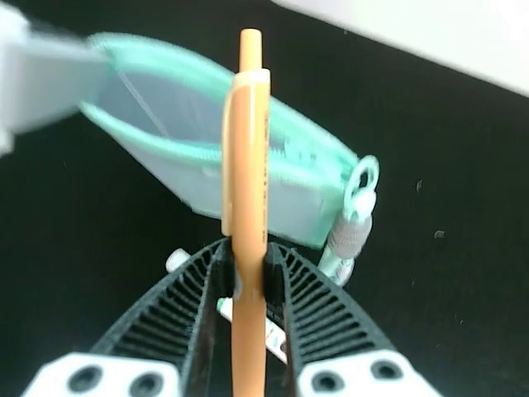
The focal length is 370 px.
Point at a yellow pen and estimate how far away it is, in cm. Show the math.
Location: (245, 157)
Edges: (222, 212), (267, 213)
Size in the image = √((267 − 222)² + (213 − 212)²) = 45 px
Real size ≈ 1.6 cm
Depth = focal length × real size / size in the image = 370 × 1.6 / 45 = 13.2 cm
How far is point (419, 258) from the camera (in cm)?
34.4
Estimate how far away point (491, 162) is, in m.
0.388
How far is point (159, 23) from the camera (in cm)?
48.9
